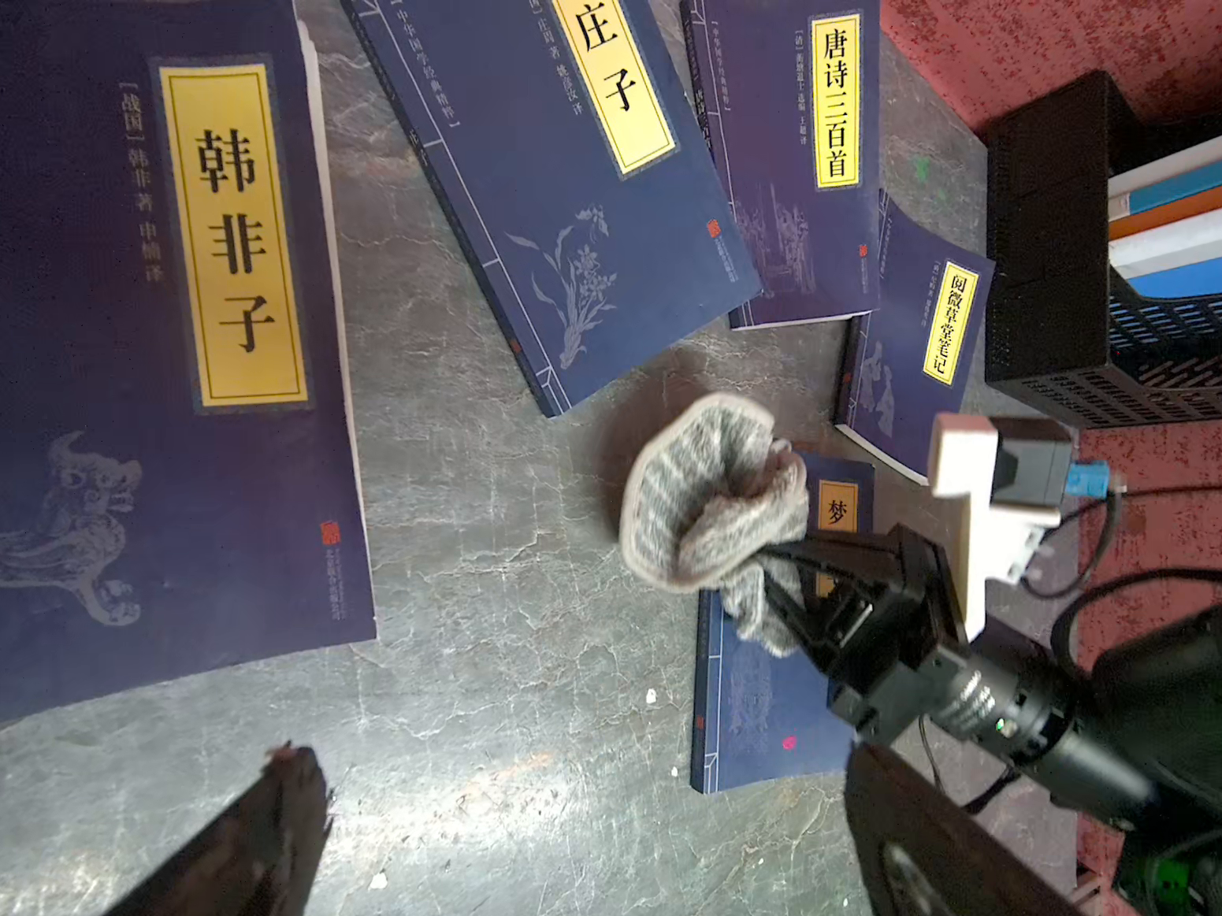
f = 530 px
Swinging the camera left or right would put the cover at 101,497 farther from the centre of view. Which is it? right
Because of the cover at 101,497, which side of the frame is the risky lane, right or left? left
